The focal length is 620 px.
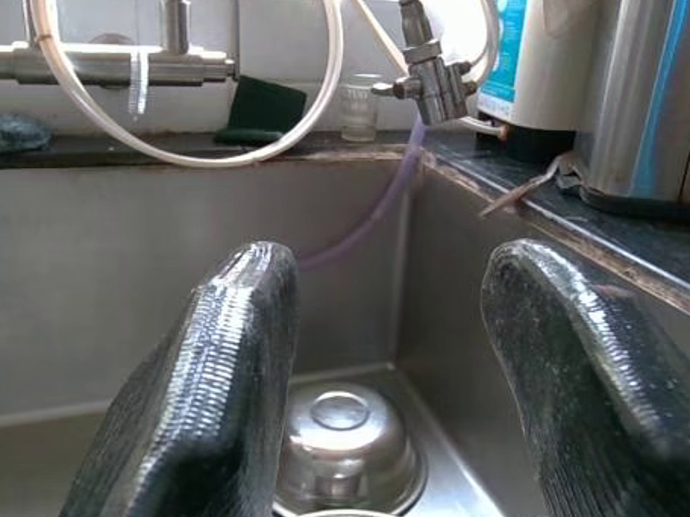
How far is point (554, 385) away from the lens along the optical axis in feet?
0.246

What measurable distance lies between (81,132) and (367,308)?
298mm

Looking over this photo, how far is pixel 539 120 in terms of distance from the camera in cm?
48.8

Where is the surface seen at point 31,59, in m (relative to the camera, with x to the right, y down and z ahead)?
(-0.228, -0.144, 0.436)

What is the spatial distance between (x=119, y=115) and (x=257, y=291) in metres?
0.454

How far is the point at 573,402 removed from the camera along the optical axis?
6.9 centimetres

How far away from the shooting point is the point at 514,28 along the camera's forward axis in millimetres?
492

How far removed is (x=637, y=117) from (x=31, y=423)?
1.703 ft

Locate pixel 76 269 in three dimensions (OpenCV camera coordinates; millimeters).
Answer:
(-215, 8, 490)

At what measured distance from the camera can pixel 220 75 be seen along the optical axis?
485 mm

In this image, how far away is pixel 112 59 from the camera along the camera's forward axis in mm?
451

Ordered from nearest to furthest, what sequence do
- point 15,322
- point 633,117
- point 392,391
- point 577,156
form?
1. point 633,117
2. point 577,156
3. point 15,322
4. point 392,391

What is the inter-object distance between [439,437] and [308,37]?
1.205 ft

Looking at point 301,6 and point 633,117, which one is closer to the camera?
point 633,117

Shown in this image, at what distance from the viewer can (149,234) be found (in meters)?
0.499

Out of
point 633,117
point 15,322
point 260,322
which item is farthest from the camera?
point 15,322

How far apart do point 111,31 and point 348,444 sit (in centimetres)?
38.2

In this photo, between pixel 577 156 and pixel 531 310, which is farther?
pixel 577 156

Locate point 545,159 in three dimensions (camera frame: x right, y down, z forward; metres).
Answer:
(0.165, -0.081, 0.499)

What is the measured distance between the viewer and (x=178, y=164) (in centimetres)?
47.6

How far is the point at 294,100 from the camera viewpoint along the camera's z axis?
54.0 cm

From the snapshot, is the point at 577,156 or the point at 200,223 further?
the point at 200,223

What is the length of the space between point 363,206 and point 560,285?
0.478m
